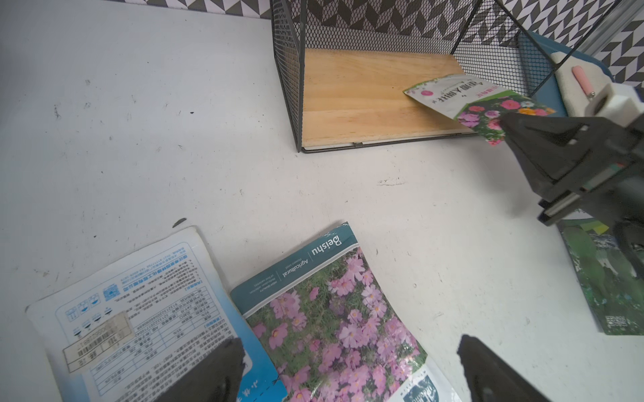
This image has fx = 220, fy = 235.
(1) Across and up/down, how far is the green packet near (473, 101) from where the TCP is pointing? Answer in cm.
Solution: 16.8 cm to the right and 7.7 cm up.
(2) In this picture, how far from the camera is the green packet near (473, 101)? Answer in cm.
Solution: 27.9 cm.
